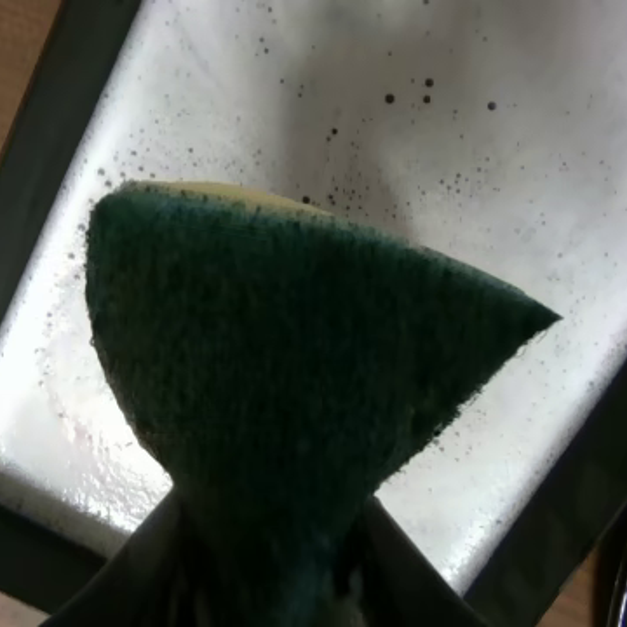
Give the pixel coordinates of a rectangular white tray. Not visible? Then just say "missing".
(x=546, y=175)

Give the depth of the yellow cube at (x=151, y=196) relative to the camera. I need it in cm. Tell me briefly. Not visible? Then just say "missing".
missing

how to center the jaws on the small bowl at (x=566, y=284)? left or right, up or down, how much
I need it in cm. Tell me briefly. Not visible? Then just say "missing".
missing

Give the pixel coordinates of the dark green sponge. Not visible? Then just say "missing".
(x=284, y=368)

